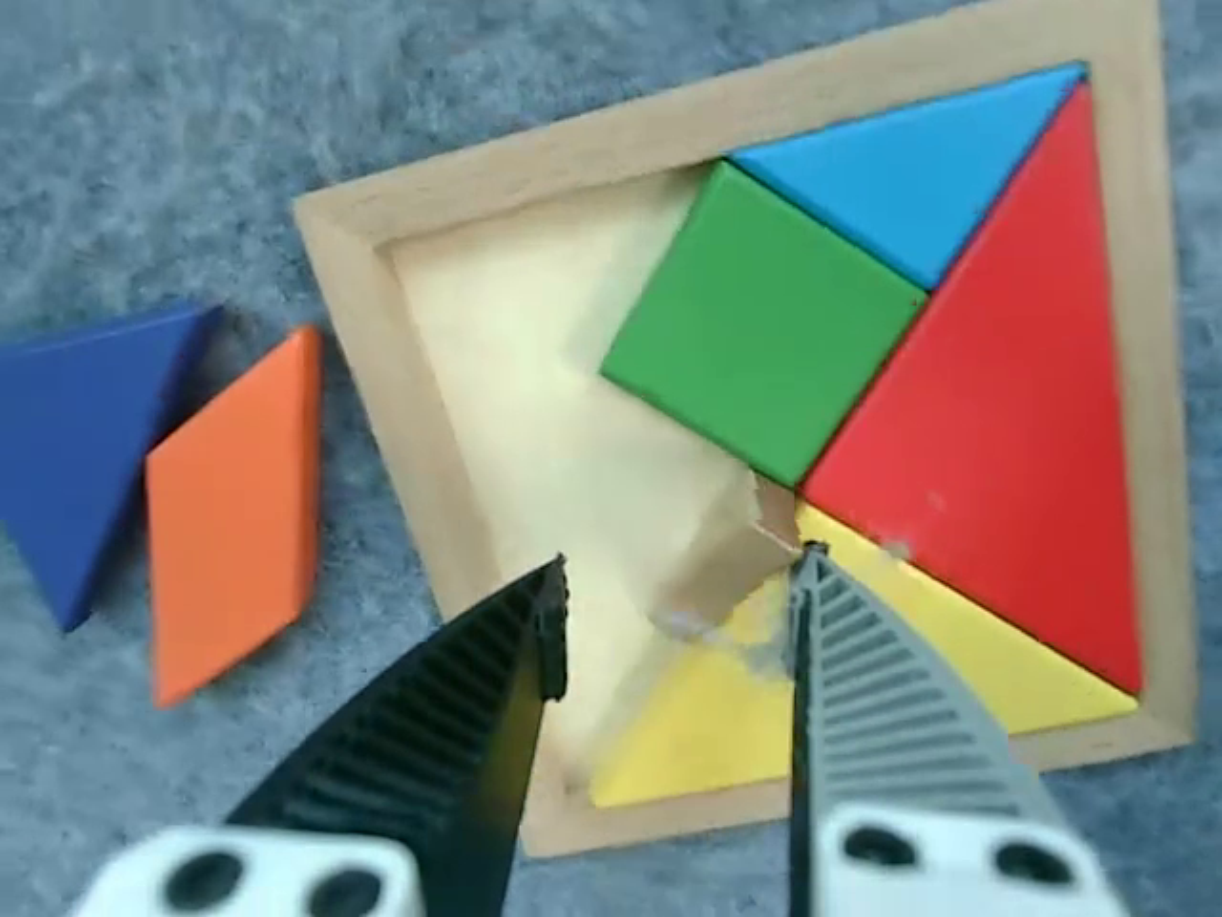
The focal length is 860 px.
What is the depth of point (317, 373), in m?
0.137
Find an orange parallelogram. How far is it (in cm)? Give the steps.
Location: (233, 507)
Edge pixels: (148, 515), (318, 518)
Size in the image = √((318 - 148)² + (518 - 515)²) = 170 px
Physical size ≈ 2.6 cm
Depth = focal length · physical size / size in the image = 860 · 2.6 / 170 = 13.2 cm
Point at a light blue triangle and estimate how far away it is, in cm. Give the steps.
Location: (917, 165)
Edge pixels: (905, 108), (946, 267)
Size in the image = √((946 - 905)² + (267 - 108)²) = 164 px
Physical size ≈ 2.2 cm
Depth = focal length · physical size / size in the image = 860 · 2.2 / 164 = 11.5 cm
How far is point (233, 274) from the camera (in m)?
0.135
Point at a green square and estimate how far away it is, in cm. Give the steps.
Location: (764, 325)
Edge pixels: (695, 430), (825, 225)
Size in the image = √((825 - 695)² + (430 - 225)²) = 243 px
Physical size ≈ 3.4 cm
Depth = focal length · physical size / size in the image = 860 · 3.4 / 243 = 12.0 cm
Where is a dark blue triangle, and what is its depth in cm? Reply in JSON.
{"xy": [84, 430], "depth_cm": 13.5}
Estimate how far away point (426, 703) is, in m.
0.098
